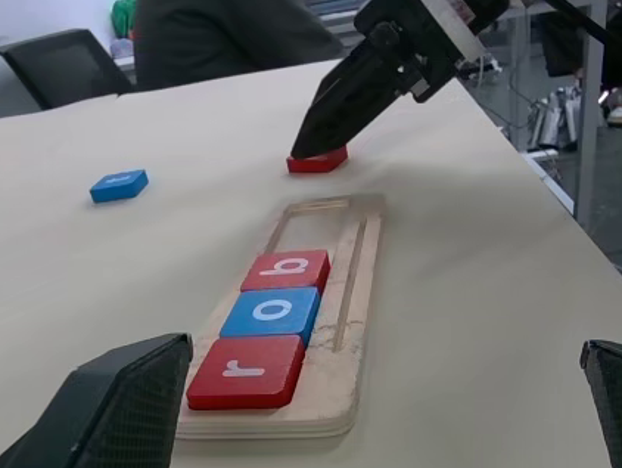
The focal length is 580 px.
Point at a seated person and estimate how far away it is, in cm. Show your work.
Position in the image: (218, 21)
Endpoints: (135, 27), (308, 8)
Span in pixels = sqrt((308 - 135)^2 + (27 - 8)^2) = 174 px
Real span: about 30.3 cm
Depth = focal length * real span / span in pixels = 580 * 30.3 / 174 = 101.0 cm
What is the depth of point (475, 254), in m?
0.246
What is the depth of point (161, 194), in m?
0.373
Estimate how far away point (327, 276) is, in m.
0.236
